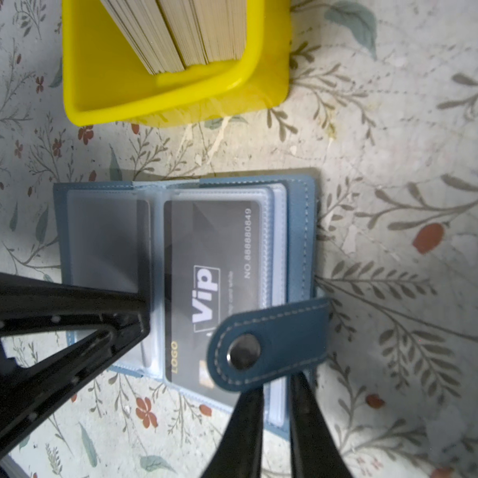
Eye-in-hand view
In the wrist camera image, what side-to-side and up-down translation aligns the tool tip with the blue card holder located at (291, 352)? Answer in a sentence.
The offset is 0.003 m right and 0.021 m up.
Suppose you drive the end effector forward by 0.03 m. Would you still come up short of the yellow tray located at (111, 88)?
yes
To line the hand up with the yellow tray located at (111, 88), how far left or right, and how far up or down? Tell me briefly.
0.077 m left and 0.089 m up in the gripper's frame.
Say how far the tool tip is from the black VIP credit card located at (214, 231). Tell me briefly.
Something like 0.061 m.
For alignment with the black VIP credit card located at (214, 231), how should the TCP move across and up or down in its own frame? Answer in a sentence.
In the gripper frame, pointing the fingers straight at the black VIP credit card located at (214, 231) calls for a shift of 0.027 m left and 0.039 m up.
